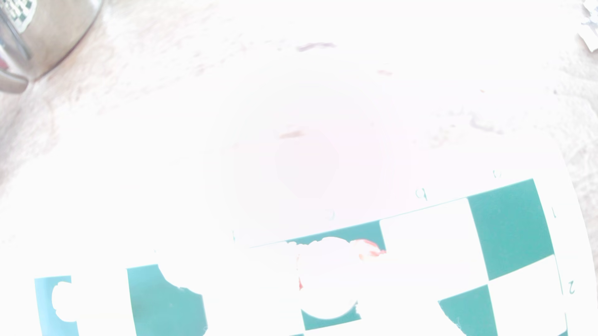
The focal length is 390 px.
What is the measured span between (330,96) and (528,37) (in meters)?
0.129

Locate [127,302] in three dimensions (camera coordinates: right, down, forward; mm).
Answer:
(-84, 57, 145)

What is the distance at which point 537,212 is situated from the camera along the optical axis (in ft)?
0.475

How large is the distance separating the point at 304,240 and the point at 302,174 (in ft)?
0.093

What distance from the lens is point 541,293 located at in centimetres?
13.1

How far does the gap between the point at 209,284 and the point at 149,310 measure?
33 millimetres

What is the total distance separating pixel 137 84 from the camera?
190mm

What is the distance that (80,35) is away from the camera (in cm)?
21.1

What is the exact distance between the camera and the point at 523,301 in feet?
0.431

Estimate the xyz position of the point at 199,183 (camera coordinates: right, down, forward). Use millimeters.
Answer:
(-50, 3, 164)

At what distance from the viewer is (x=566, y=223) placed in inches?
5.55

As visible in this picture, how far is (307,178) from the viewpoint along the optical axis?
0.526 feet

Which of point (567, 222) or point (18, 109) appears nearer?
point (567, 222)

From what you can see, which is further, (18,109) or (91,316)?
(18,109)

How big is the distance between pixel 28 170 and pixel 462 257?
0.819 ft

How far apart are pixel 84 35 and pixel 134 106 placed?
103mm

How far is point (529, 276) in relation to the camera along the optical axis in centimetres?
13.5

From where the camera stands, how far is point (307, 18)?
194mm

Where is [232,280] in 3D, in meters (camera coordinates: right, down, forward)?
(-0.033, 0.042, 0.147)

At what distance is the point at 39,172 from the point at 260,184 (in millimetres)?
148
